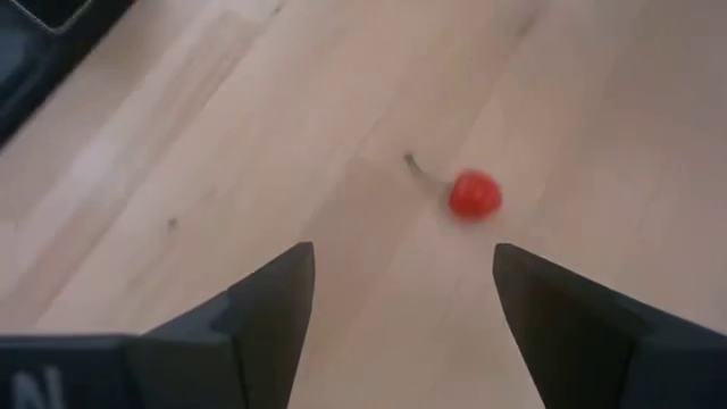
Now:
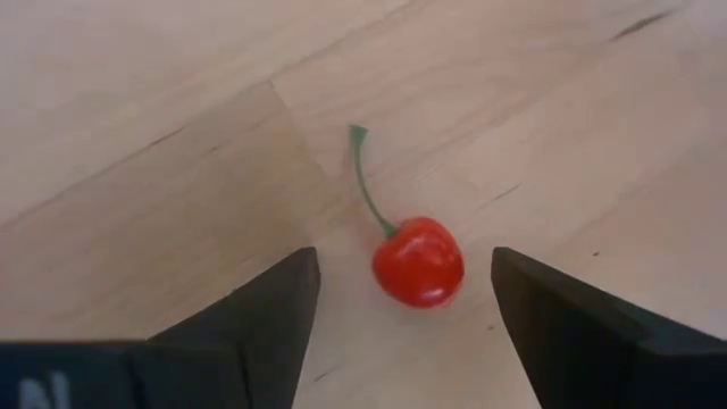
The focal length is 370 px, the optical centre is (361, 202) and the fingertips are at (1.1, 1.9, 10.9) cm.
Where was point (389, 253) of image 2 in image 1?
[455, 194]
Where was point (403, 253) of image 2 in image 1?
[463, 190]
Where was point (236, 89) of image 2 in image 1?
[344, 166]
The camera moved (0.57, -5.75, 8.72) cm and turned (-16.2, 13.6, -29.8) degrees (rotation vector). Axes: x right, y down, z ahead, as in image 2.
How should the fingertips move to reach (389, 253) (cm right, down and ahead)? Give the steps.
Same point in image 1: (455, 194)
Lens distortion: small
With the camera's turn undone = (455, 194) rotated by (16.2, -13.6, 29.8) degrees = (388, 119)
Shift in y = 119 − 253 = -134 px
Pixels from centre = 119 − 202 = -83 px
Depth = (focal length × move down − pixels from centre × move ahead) / shift = (370 × (-5.75) − (-83) × 8.72) / (-134) = (-2127.5 − (-723.76)) / (-134) = -1403.74 / (-134) = 10.5 cm
Right of the camera = (x − centre x) × depth / focal length = (389 − 361) × 10.5 / 370 = 0.8 cm
Down from the camera = (y − centre y) × depth / focal length = (253 − 202) × 10.5 / 370 = 1.4 cm
Offset = (right, down, depth) − fingertips = (0.8, 1.4, 10.5) − (1.1, 1.9, 10.9) = (-0.3, -0.5, -0.4) cm
Between the fingers? yes
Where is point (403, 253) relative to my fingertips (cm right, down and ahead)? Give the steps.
Same point in image 1: (463, 190)
Lens distortion: small
With the camera's turn undone = (463, 190) rotated by (16.2, -13.6, 29.8) degrees = (397, 119)
Shift in y = 119 − 253 = -134 px
Pixels from centre = 119 − 202 = -83 px
Depth = (focal length × move down − pixels from centre × move ahead) / shift = (370 × (-5.75) − (-83) × 8.72) / (-134) = (-2127.5 − (-723.76)) / (-134) = -1403.74 / (-134) = 10.5 cm
Right of the camera = (x − centre x) × depth / focal length = (403 − 361) × 10.5 / 370 = 1.2 cm
Down from the camera = (y − centre y) × depth / focal length = (253 − 202) × 10.5 / 370 = 1.4 cm
Offset = (right, down, depth) − fingertips = (1.2, 1.4, 10.5) − (1.1, 1.9, 10.9) = (0.1, -0.5, -0.4) cm
Between the fingers? yes
